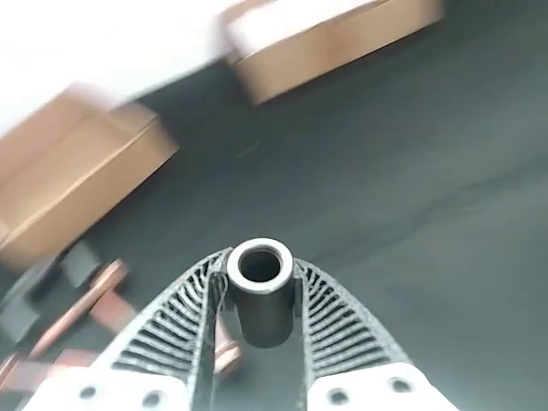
For a two-finger grasp, how wide is the sleeve in inches? Reply in plain English.
=> A gripper closing on the sleeve needs an opening of about 0.8 inches.
